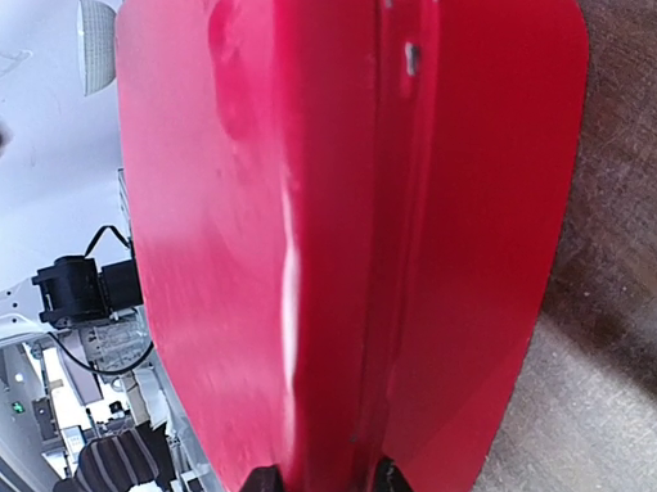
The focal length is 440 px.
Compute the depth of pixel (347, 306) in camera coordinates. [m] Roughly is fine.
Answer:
~0.06 m
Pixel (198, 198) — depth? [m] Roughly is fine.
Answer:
~0.08 m
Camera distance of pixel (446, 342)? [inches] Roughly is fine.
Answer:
~3 in
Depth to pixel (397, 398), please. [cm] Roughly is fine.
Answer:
~8 cm
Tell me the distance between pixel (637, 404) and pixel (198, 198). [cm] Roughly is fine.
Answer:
~11 cm
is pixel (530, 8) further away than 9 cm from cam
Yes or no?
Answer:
No
